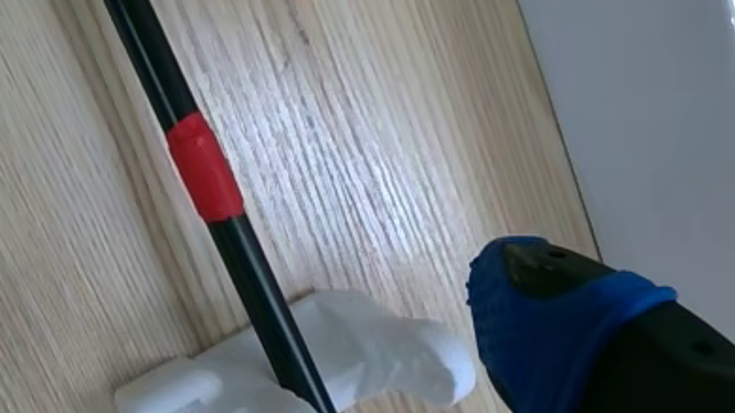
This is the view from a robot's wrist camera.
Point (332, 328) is 0.7 inches above the table.
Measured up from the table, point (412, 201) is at 0.0 inches.
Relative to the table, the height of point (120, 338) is 0.0 inches.
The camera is 8.5 inches above the table.
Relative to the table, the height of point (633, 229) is 0.9 inches.
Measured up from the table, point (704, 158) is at 2.3 inches.
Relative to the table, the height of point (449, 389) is 2.3 inches.
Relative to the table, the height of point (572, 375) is 5.8 inches.
